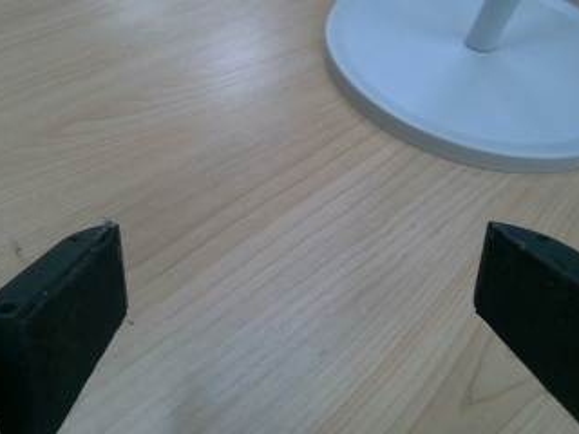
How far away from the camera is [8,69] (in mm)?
243

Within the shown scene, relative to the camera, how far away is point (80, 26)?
0.275 meters

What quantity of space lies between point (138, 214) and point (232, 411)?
10.2 cm

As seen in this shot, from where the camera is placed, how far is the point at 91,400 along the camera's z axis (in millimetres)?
142

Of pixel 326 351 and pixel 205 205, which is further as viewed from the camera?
pixel 205 205

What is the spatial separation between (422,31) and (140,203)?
0.225m

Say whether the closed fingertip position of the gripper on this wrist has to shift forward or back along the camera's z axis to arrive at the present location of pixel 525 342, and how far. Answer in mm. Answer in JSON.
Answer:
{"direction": "back", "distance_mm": 31}

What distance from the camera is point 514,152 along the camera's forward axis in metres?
0.223

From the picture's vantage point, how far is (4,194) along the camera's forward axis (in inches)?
7.45

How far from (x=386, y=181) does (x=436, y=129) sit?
0.147 feet

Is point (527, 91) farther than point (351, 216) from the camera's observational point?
Yes

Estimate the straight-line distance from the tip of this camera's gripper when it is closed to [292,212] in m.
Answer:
0.086

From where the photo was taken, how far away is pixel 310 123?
23.6 centimetres

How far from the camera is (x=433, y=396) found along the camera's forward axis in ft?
0.511

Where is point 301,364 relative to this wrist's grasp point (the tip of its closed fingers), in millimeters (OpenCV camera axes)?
(4, 51, 43)

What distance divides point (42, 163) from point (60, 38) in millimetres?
120

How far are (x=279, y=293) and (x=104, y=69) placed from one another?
0.193 m

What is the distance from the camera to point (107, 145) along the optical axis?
0.214 meters

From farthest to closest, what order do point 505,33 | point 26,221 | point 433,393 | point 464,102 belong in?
point 505,33 > point 464,102 > point 26,221 > point 433,393

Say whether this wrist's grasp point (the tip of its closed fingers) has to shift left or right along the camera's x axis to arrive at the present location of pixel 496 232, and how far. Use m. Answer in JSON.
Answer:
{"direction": "right", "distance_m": 0.045}

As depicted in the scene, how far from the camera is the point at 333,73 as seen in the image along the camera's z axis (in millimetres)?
259

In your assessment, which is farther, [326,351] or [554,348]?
[326,351]

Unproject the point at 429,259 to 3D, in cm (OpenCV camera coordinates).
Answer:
(6.6, 2.0, 19.1)

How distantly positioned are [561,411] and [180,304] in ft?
0.510

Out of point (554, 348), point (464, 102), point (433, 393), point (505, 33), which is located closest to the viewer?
point (554, 348)

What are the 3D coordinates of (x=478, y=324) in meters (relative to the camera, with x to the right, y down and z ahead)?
(0.080, 0.046, 0.174)

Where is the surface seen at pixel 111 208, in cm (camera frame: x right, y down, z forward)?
(-9.0, -0.4, 19.1)
